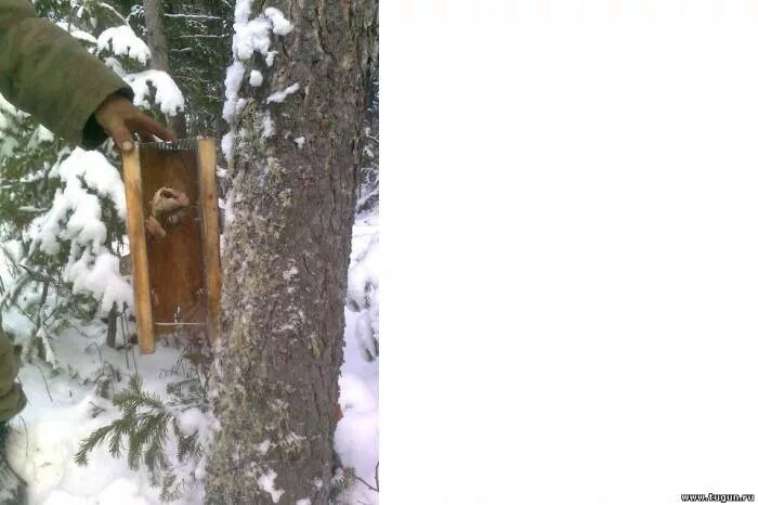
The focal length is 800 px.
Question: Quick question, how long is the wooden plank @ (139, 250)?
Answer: about 0.34 m

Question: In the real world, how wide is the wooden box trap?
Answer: about 0.16 m

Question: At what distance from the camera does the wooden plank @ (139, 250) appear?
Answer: about 1.35 m

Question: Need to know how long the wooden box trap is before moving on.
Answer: about 0.34 m

